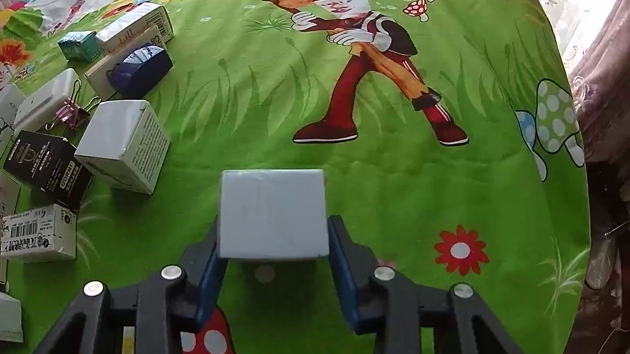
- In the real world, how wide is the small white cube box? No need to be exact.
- Roughly 4 cm.
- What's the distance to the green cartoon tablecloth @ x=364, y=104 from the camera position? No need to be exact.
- 18 cm, roughly.
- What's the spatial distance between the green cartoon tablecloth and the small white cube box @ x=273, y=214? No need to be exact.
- Straight line: 11 cm.
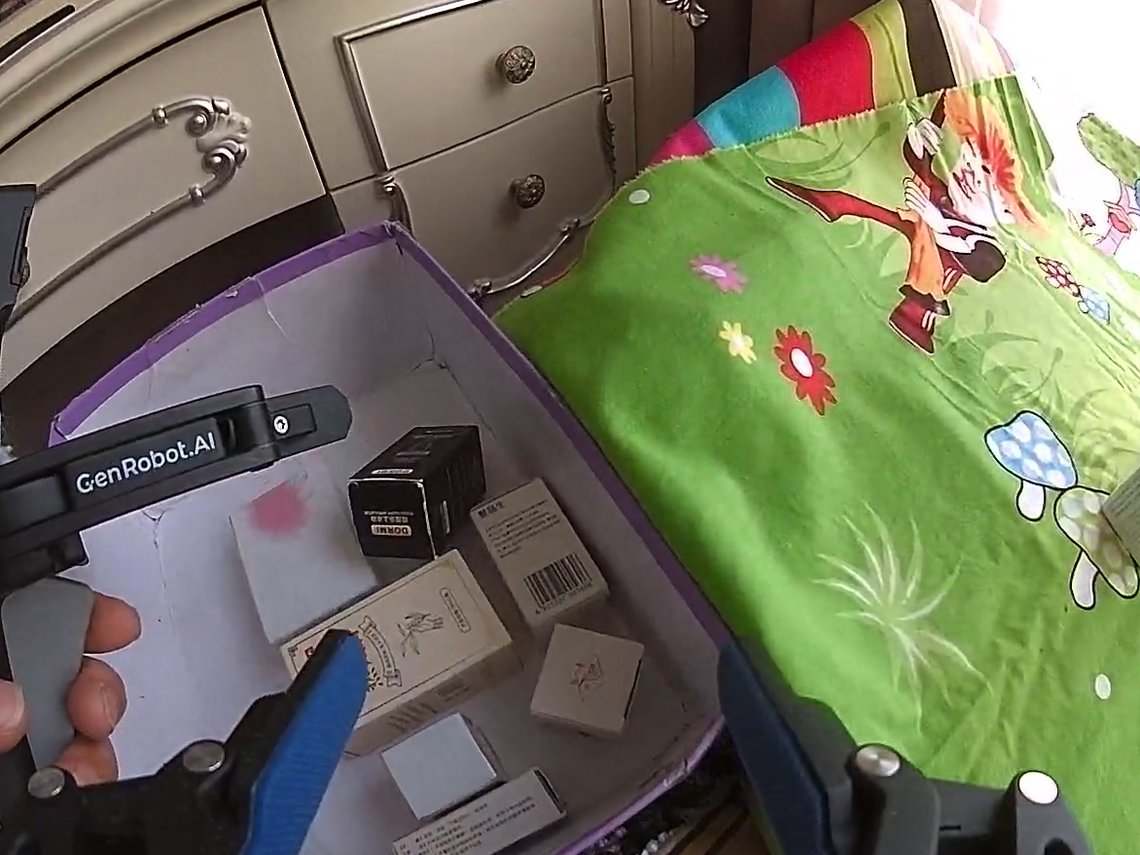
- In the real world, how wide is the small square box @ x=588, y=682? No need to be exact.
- Roughly 4 cm.
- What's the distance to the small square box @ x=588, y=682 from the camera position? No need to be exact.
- 24 cm, roughly.
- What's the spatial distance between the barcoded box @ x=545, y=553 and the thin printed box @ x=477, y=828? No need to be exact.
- Straight line: 13 cm.
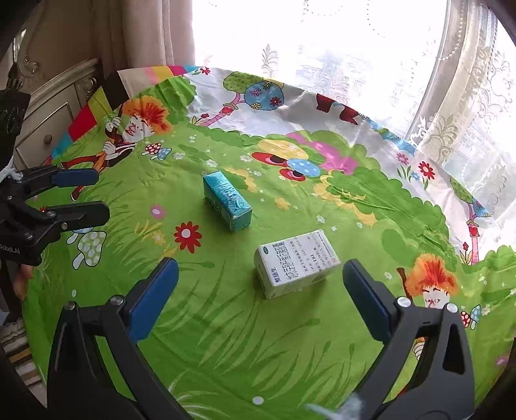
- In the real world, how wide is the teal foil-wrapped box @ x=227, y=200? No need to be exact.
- Roughly 3 cm.
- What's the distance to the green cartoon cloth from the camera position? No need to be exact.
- 15 cm, roughly.
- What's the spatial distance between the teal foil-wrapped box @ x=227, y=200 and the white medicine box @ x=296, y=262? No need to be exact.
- Straight line: 10 cm.
